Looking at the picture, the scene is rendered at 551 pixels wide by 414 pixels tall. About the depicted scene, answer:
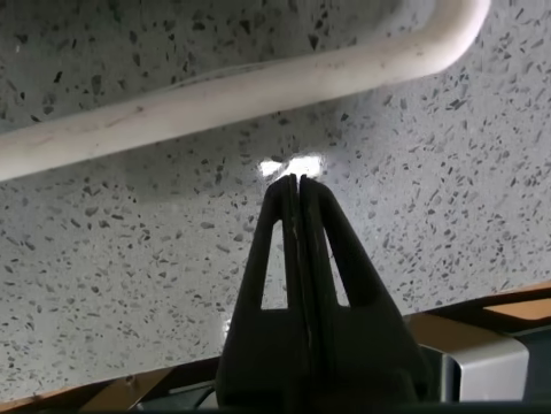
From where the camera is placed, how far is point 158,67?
115 mm

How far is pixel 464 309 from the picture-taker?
0.30 m

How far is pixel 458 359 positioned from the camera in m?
0.27

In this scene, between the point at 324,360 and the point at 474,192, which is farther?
the point at 474,192

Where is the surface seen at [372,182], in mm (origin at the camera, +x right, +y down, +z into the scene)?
(38, -10, 148)

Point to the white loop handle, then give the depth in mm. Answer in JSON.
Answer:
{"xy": [194, 106], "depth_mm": 91}

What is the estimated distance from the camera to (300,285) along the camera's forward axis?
0.08 meters

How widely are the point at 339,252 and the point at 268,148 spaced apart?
54 mm

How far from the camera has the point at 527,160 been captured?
15.5 cm

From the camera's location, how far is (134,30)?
109 millimetres

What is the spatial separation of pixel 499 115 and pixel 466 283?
8.6 cm

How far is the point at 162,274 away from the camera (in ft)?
0.51

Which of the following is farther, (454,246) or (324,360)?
(454,246)

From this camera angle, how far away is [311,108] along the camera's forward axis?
130 mm

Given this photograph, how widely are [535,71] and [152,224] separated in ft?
0.50

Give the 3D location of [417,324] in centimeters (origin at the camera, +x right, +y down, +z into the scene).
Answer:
(11.0, 9.2, 29.1)

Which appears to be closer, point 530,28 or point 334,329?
point 334,329

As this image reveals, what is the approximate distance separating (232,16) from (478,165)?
111mm
